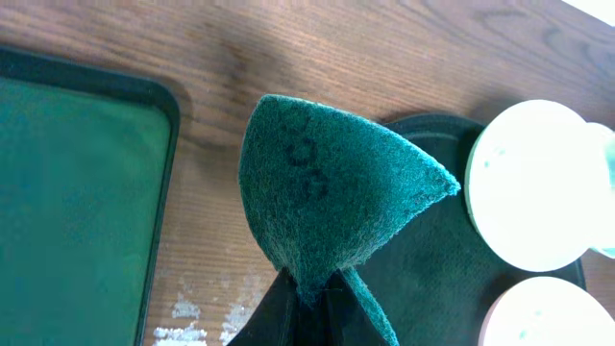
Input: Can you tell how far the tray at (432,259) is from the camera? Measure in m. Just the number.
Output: 0.317
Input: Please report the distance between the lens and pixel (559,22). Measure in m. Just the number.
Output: 0.506
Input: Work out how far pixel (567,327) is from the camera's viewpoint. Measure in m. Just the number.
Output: 0.370
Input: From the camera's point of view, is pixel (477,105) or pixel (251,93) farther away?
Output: pixel (477,105)
